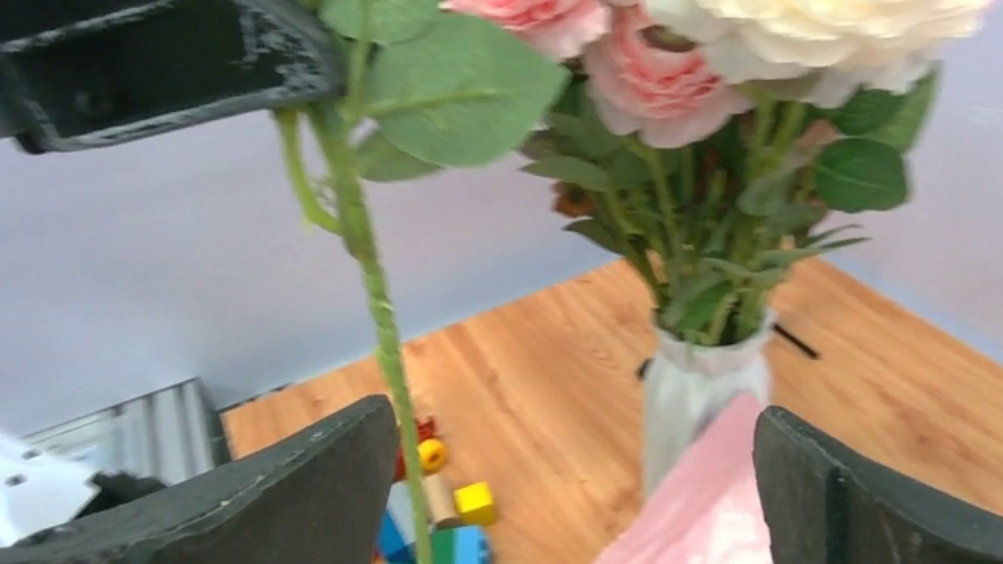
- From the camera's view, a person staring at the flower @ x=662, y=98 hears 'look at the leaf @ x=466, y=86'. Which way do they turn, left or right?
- Left
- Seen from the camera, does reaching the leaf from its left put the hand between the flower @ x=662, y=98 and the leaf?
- No
